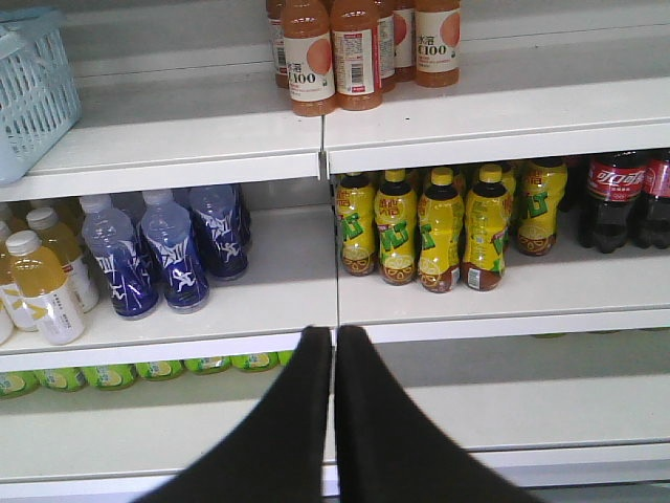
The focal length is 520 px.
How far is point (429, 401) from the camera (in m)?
0.967
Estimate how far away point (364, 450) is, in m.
0.070
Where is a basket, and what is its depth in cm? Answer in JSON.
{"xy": [40, 107], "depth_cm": 66.3}
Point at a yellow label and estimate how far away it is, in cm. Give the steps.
Location: (487, 214)
Edges: (466, 231), (504, 233)
Apparent size = √((504 − 466)² + (233 − 231)²) = 38 px
Physical size ≈ 5.5 cm
Depth = focal length × physical size / apparent size = 520 × 5.5 / 38 = 75.3 cm
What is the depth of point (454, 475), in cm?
6.4
